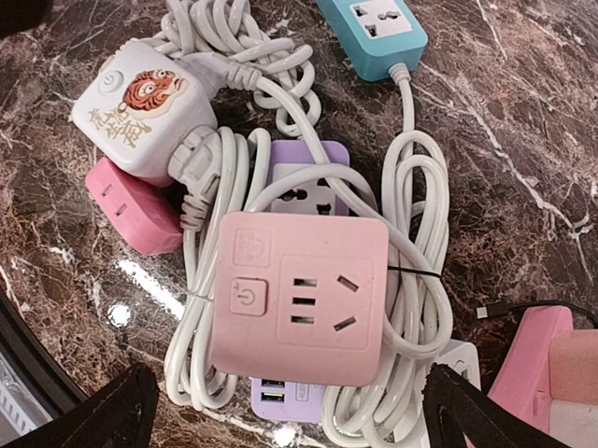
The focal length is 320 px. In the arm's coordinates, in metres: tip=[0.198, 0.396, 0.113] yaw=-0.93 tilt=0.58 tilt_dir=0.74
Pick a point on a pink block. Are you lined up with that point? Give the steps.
Pink block: pixel (519, 389)
Spot straight below the gripper: (293, 379)
Offset right in the image ≈ 0.127 m
Offset up in the image ≈ -0.037 m
Image right, in the arm's axes = (cos(yaw), sin(yaw)) = (cos(-0.93), sin(-0.93)) = (0.598, -0.802)
Image up, in the arm's axes = (-sin(yaw), cos(yaw)) = (0.802, 0.598)
Move = offset right * image right + offset up * image up = 0.127 * (0.598, -0.802) + (-0.037) * (0.802, 0.598) = (0.046, -0.124) m
Target = tip + move = (0.198, 0.396) + (0.046, -0.124) = (0.244, 0.272) m
Distance to move = sqrt(0.046^2 + (-0.124)^2) = 0.132 m
Lined up (within 0.02 m)? 0.132 >= 0.02, so no
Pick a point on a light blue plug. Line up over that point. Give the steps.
Light blue plug: pixel (380, 35)
Spot straight below the gripper: (293, 379)
Offset right in the image ≈ 0.054 m
Offset up in the image ≈ 0.183 m
Image right, in the arm's axes = (cos(yaw), sin(yaw)) = (cos(-0.93), sin(-0.93)) = (0.598, -0.802)
Image up, in the arm's axes = (-sin(yaw), cos(yaw)) = (0.802, 0.598)
Move = offset right * image right + offset up * image up = 0.054 * (0.598, -0.802) + 0.183 * (0.802, 0.598) = (0.179, 0.066) m
Target = tip + move = (0.198, 0.396) + (0.179, 0.066) = (0.377, 0.462) m
Distance to move = sqrt(0.179^2 + 0.066^2) = 0.191 m
Lined up already (within 0.02 m)? 0.191 >= 0.02, so no
